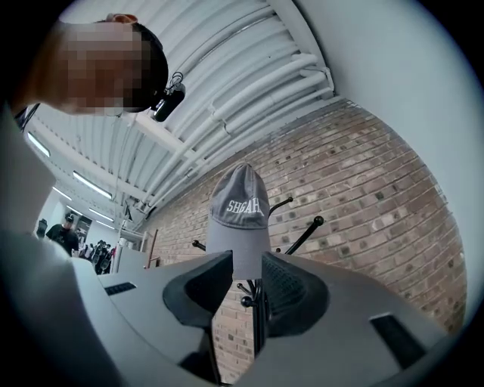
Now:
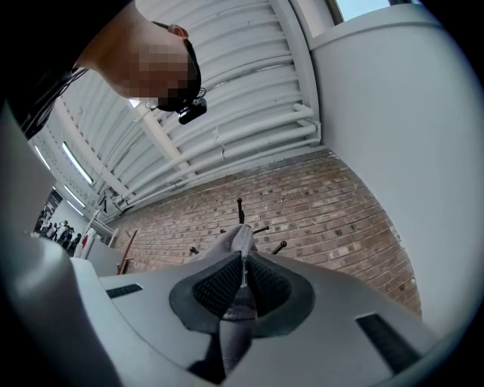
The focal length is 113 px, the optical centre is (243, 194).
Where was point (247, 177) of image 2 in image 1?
[258, 148]
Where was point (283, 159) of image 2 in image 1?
[295, 119]
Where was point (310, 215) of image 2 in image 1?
[342, 178]
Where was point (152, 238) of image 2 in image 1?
[176, 233]
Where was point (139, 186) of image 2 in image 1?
[155, 186]
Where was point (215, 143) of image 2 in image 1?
[213, 118]
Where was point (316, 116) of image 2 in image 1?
[321, 61]
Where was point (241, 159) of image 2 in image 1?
[247, 130]
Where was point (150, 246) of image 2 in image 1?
[176, 241]
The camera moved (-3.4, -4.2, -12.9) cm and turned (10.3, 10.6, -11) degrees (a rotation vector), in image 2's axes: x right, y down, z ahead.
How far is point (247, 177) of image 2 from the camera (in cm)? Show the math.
Same point in image 1: (258, 148)
Lens distortion: small
Corrected for the turn = (258, 148) rotated by (-10.3, -10.6, 11) degrees = (243, 172)
Disparity in y = 172 - 177 = -5 px, too small to triangulate
Depth ~ 125.9 cm
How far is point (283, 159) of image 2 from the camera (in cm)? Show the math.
Same point in image 1: (295, 119)
Lens distortion: too large to triangulate
Depth ~ 126.9 cm
